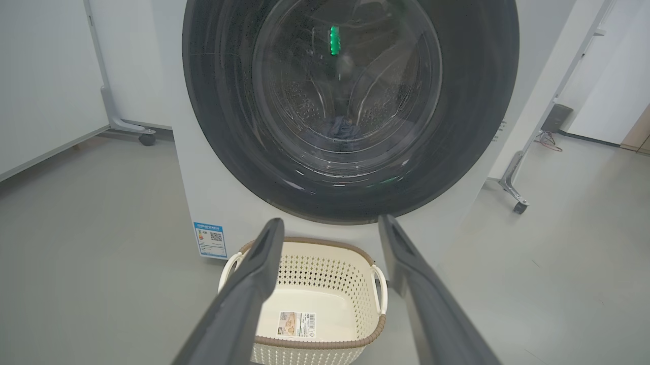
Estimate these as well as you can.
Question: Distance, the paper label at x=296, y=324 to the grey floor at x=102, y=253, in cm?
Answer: Somewhere around 44.9cm.

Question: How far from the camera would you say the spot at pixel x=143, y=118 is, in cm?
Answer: 97.2cm from the camera.

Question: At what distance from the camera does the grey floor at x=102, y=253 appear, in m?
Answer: 0.516m from the camera.

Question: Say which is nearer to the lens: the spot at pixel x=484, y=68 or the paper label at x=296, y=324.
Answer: Should be the spot at pixel x=484, y=68.

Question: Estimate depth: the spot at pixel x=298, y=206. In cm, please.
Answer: The spot at pixel x=298, y=206 sits about 48.8cm away.

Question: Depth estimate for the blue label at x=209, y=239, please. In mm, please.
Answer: Its depth is about 561mm.

